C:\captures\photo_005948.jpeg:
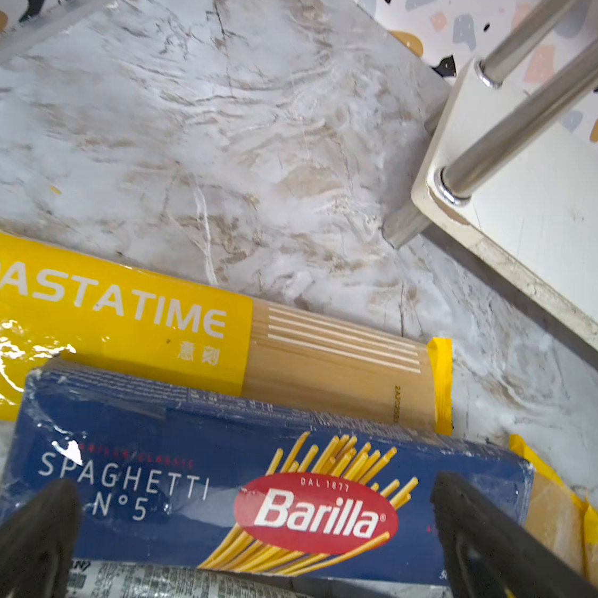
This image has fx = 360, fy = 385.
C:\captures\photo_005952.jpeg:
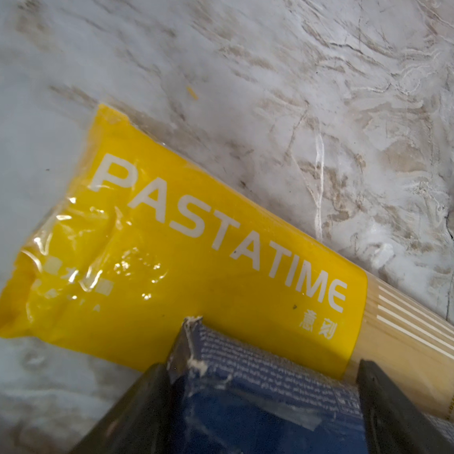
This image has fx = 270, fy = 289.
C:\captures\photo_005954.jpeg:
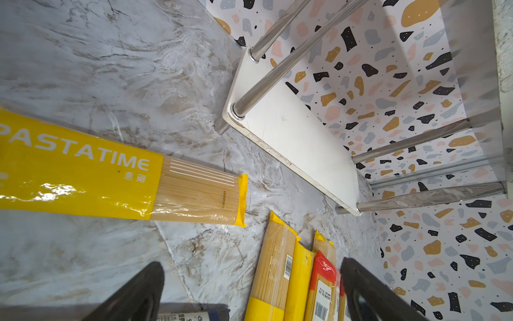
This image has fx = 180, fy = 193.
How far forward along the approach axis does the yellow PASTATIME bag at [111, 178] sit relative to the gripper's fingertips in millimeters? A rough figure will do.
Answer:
Roughly 120 millimetres
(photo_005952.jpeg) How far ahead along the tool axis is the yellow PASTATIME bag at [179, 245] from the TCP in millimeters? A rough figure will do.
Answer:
Roughly 36 millimetres
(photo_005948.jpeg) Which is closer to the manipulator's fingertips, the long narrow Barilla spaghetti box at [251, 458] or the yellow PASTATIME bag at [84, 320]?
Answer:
The long narrow Barilla spaghetti box
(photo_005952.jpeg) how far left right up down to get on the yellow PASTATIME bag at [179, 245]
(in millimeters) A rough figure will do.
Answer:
Left 35 millimetres, up 31 millimetres
